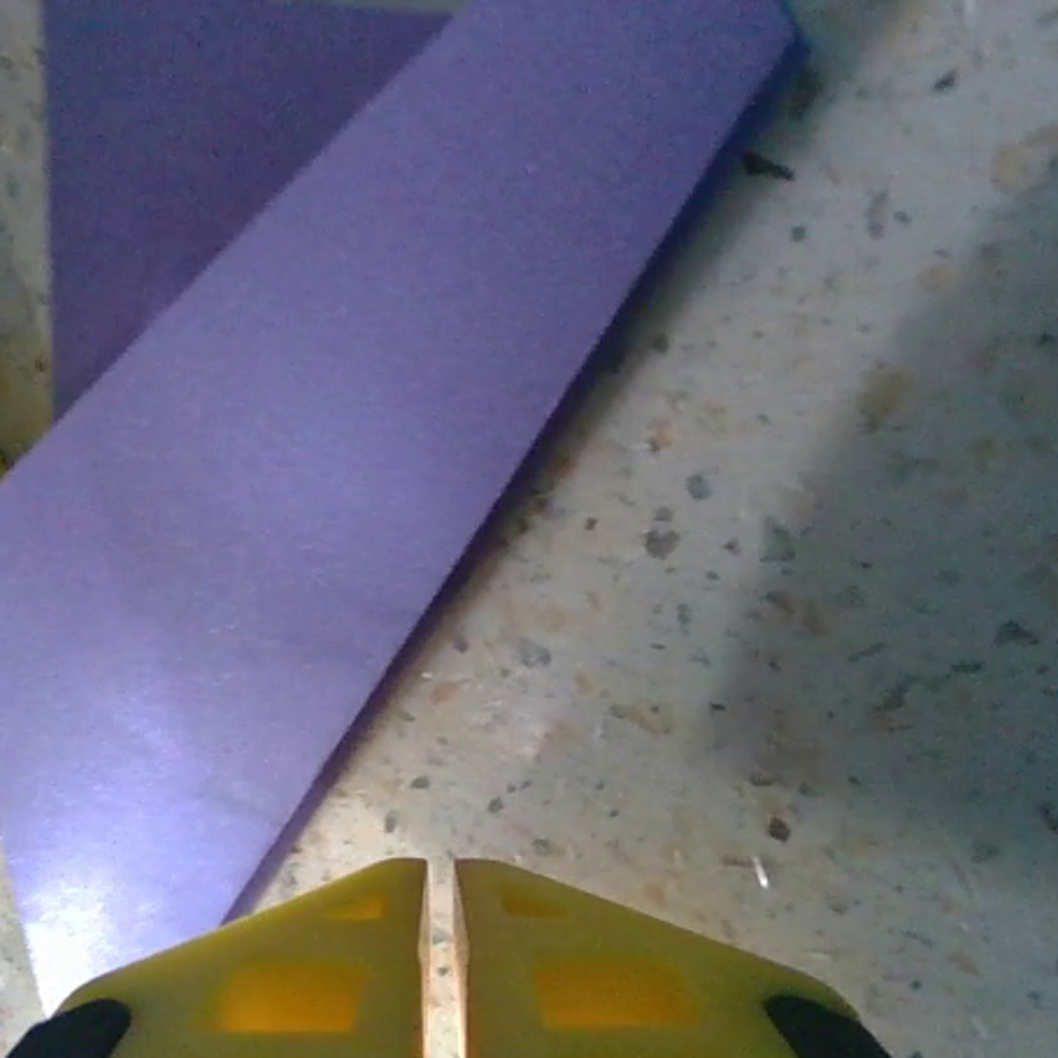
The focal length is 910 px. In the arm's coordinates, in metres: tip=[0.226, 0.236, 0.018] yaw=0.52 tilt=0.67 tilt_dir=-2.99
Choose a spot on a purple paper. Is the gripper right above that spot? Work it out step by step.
Purple paper: pixel (187, 587)
Where the gripper would land: (492, 863)
Offset right in the picture ~ -0.031 m
Offset up in the picture ~ 0.030 m
Picture right, in the arm's axes = (cos(yaw), sin(yaw)) = (cos(0.52), sin(0.52)) = (0.868, 0.497)
Picture up, in the arm's axes = (-sin(yaw), cos(yaw)) = (-0.497, 0.868)
Move = offset right * picture right + offset up * picture up = -0.031 * (0.868, 0.497) + 0.030 * (-0.497, 0.868) = (-0.042, 0.011) m
Goal = tip + move = (0.226, 0.236) + (-0.042, 0.011) = (0.184, 0.247) m
Length of the move = sqrt((-0.042)**2 + 0.011**2) = 0.043 m
Lined up (within 0.02 m)? 0.043 >= 0.02, so no
